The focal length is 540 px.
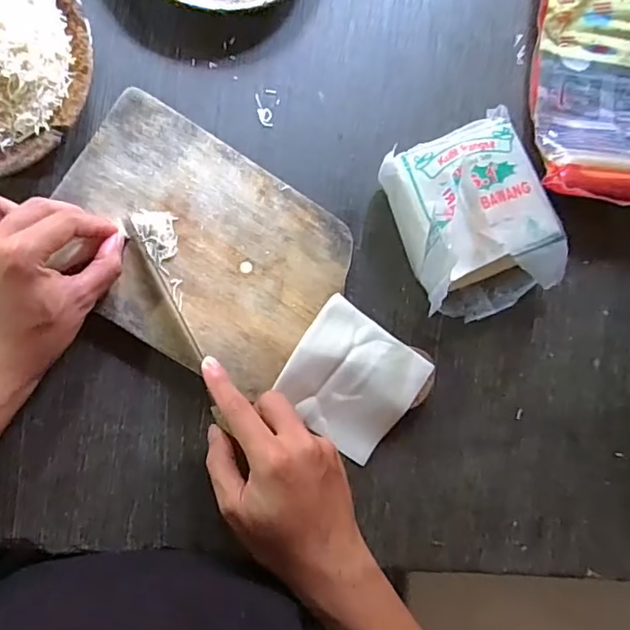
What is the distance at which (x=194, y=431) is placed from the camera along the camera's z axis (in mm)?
396

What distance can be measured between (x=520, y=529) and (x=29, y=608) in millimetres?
379

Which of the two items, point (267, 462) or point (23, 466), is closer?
point (267, 462)

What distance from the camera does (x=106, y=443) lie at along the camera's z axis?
37.7 centimetres

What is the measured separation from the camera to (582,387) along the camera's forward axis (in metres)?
0.490

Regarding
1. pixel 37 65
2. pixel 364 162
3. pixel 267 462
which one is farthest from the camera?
pixel 364 162

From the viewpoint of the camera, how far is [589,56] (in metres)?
0.516

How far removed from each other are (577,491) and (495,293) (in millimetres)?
180

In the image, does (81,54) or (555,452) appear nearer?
(81,54)

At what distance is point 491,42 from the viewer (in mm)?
499

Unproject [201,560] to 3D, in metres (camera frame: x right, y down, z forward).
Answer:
(-0.088, 0.187, 0.390)

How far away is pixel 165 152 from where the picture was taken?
1.295 ft

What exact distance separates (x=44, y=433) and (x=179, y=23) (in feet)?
1.083

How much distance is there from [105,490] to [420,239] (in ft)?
0.983

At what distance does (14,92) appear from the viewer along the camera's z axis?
0.350m

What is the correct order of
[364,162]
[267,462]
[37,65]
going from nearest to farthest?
[267,462] < [37,65] < [364,162]

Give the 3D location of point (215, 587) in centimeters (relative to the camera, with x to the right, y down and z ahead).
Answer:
(-7.8, 20.6, 38.6)

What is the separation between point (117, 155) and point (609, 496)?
48.6cm

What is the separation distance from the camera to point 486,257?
43.4 centimetres

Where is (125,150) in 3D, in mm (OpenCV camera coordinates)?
(-143, -120, 387)

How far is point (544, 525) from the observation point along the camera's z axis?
46.7 centimetres

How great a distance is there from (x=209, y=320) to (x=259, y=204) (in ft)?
0.319

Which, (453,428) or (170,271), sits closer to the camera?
(170,271)
